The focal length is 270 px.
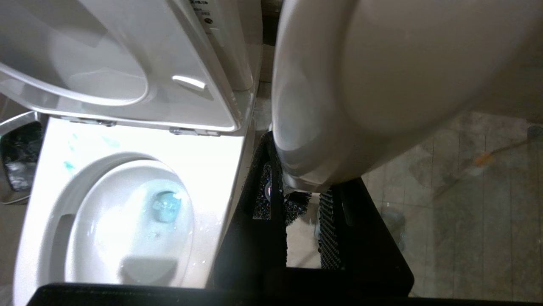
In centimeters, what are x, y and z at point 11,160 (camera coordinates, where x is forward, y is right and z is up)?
(69.6, -68.0, -1.9)

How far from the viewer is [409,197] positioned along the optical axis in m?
0.888

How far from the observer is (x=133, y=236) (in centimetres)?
63.2

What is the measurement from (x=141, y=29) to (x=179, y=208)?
493mm

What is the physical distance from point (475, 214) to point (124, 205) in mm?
1019

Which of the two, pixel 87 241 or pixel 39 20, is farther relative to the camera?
pixel 87 241

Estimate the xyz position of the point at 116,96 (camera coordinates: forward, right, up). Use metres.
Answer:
(0.414, -0.242, 0.086)

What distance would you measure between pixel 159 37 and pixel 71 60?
0.654 feet

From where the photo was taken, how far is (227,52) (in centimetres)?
35.9

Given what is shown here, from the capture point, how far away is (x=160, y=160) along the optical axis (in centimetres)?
52.4

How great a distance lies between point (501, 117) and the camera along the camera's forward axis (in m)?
0.952

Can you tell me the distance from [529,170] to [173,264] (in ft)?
3.689

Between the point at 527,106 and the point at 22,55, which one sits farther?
the point at 527,106

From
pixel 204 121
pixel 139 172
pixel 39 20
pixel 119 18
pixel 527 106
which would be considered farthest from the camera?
pixel 527 106

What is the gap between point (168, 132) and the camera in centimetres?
53.2

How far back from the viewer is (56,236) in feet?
1.721

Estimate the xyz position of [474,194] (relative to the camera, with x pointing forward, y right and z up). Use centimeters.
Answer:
(87.7, 64.9, -13.5)

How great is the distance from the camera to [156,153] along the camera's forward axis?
526mm

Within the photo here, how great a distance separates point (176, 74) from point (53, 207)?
40.4 cm

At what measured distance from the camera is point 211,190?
51.5cm

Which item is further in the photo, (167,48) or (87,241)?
(87,241)

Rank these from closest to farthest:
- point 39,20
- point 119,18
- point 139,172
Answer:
point 119,18 < point 39,20 < point 139,172

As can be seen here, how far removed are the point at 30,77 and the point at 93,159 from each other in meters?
0.191
